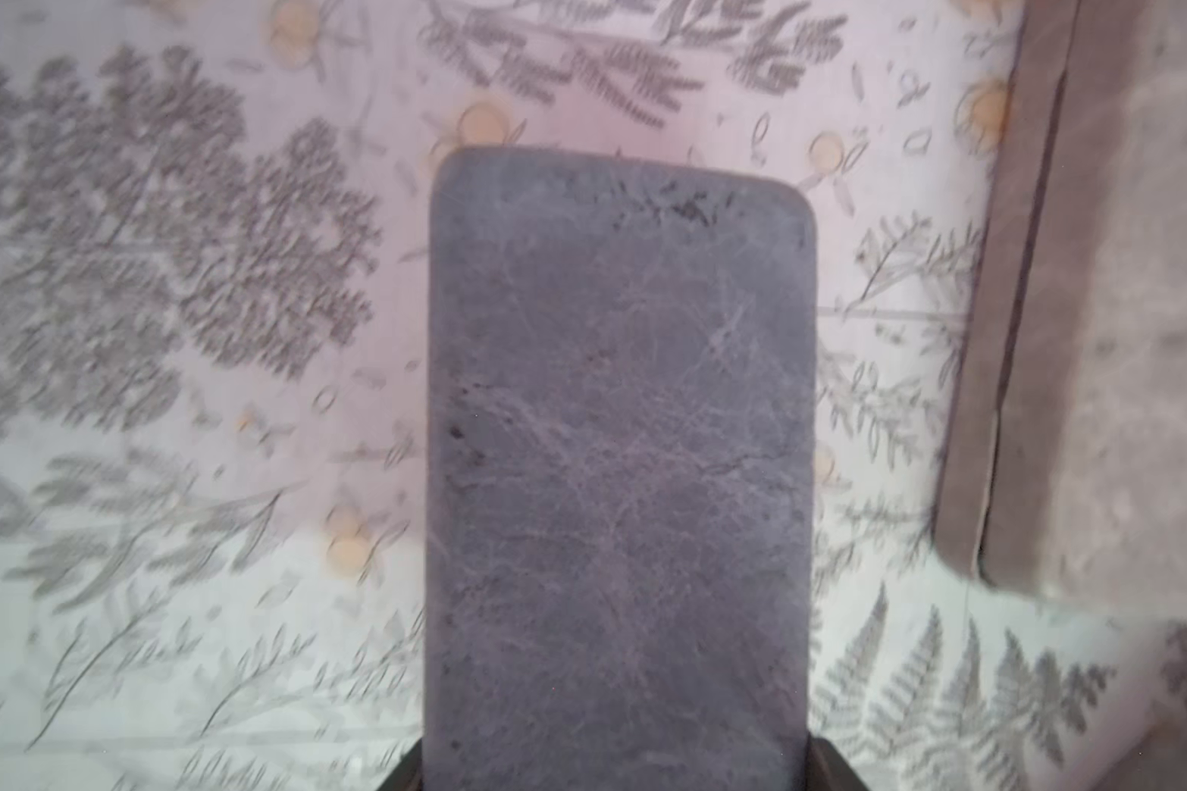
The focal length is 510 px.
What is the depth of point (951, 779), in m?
0.16
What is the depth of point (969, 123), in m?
0.14
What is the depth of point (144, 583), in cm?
13.2
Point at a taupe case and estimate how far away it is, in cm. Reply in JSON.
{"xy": [1151, 313], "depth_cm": 11.2}
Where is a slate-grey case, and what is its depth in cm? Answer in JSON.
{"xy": [618, 469], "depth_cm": 8.0}
